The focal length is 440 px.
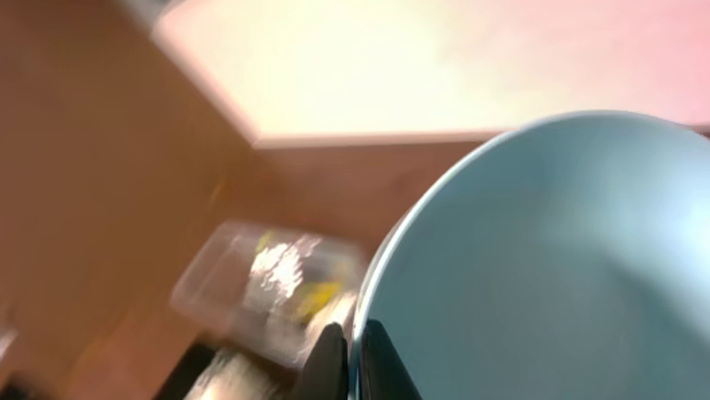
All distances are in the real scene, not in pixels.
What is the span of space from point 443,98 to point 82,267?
758 mm

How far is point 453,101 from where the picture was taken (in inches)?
24.42

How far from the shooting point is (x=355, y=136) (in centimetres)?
83.6

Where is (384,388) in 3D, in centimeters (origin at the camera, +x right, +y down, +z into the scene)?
(0.4, 2.8, 6.5)

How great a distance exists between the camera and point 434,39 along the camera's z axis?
0.55 meters

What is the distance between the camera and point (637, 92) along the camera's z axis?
0.47 metres

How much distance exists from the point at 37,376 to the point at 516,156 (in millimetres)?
1010

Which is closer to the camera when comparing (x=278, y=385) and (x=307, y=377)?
(x=307, y=377)

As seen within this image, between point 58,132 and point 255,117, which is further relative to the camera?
point 255,117

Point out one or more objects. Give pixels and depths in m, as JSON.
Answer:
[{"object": "bowl", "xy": [563, 282], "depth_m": 0.130}]

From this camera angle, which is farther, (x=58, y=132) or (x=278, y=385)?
(x=58, y=132)

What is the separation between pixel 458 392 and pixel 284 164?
2.788ft

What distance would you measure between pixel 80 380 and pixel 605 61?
1.01 m

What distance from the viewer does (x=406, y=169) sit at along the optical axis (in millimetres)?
696

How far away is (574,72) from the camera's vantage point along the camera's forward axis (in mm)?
486

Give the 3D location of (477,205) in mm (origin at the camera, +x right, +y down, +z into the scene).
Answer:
(35, 2, 125)

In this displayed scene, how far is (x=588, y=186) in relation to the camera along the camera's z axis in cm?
12.5

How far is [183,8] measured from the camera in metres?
0.79
